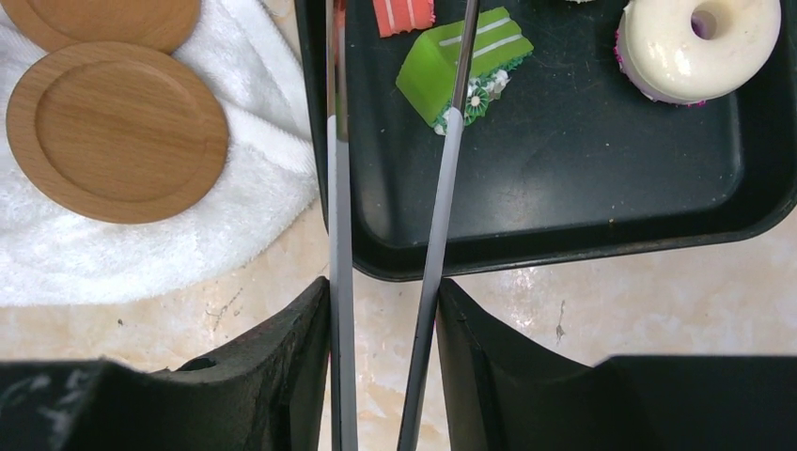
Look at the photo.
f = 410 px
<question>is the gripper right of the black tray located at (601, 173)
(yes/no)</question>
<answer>No.</answer>
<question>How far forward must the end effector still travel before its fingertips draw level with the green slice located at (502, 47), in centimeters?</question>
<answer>Roughly 12.2 cm.</answer>
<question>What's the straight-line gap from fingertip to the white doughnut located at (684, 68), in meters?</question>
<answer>Roughly 0.173 m.</answer>
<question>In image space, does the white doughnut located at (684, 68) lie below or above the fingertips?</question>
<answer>Above.</answer>
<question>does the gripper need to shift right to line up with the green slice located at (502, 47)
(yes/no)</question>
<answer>Yes.</answer>
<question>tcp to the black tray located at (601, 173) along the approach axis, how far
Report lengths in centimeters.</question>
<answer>Roughly 8.7 cm.</answer>
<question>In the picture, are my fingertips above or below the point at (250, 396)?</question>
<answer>Above.</answer>
